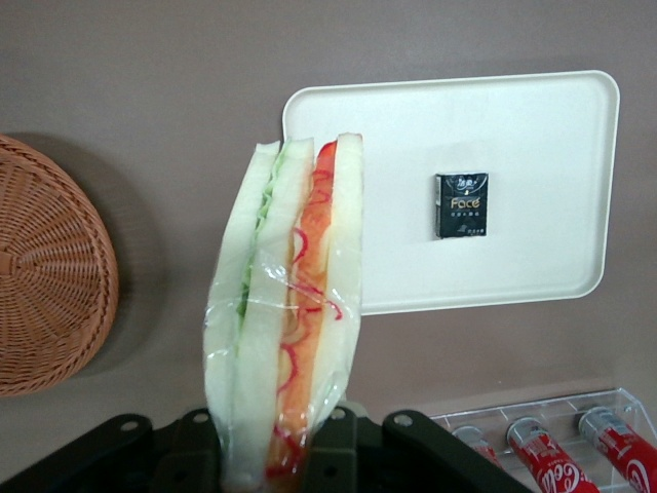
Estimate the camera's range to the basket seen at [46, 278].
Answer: ~46.1 cm.
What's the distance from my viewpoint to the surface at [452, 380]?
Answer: ~52.7 cm.
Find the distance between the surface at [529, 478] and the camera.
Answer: ~56.3 cm.
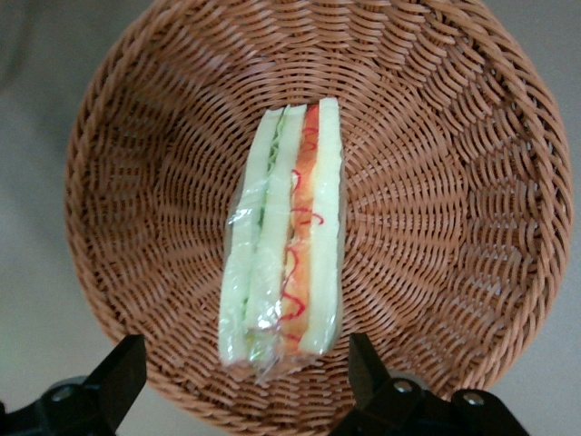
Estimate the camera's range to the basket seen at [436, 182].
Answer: ~22.8 cm.
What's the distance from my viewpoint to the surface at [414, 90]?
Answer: ~21.9 cm.
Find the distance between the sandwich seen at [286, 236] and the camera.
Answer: ~16.1 cm.
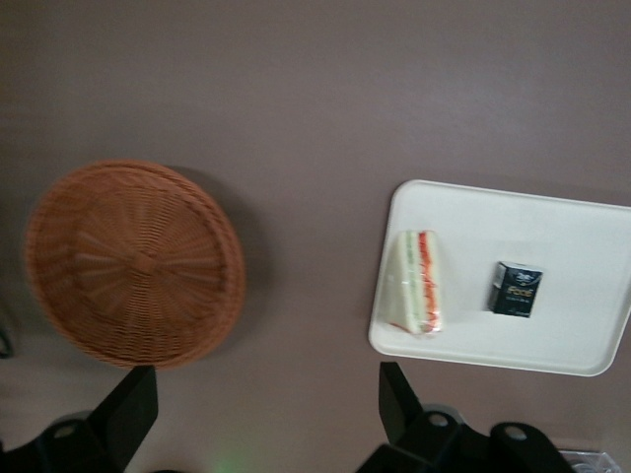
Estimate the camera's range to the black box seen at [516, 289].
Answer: ~53.0 cm.
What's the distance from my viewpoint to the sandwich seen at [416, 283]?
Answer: ~55.7 cm.
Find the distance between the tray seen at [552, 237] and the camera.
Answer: ~54.0 cm.
